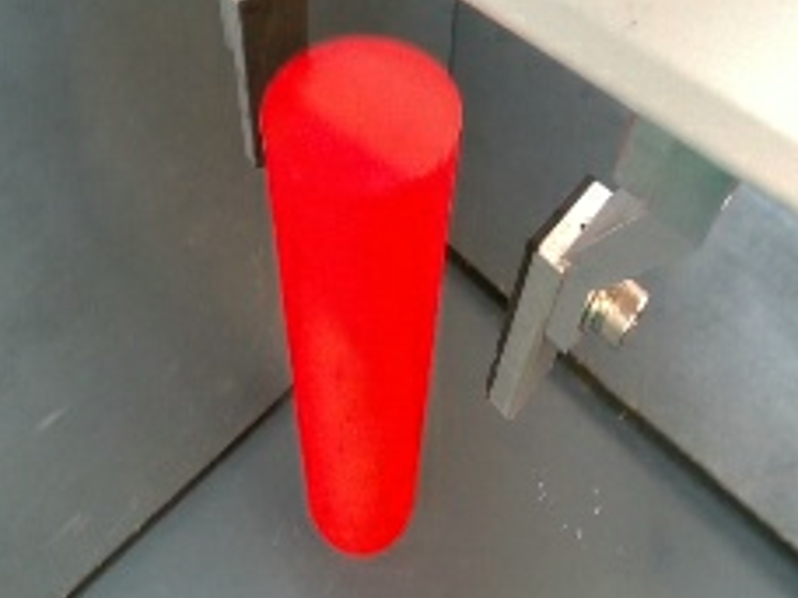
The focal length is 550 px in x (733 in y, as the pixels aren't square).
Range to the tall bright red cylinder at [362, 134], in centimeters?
13.0 centimeters.
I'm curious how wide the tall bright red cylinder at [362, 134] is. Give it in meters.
0.043 meters.
